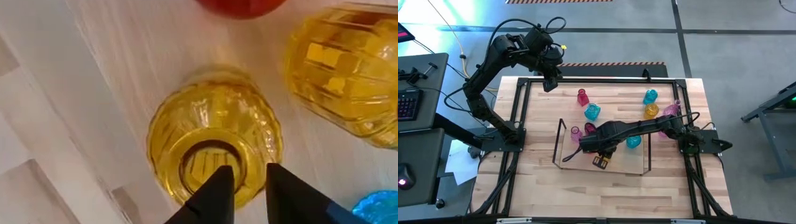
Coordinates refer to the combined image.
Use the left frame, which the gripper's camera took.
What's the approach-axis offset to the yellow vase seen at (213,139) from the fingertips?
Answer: 13 millimeters.
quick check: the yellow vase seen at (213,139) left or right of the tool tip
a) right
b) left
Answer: b)
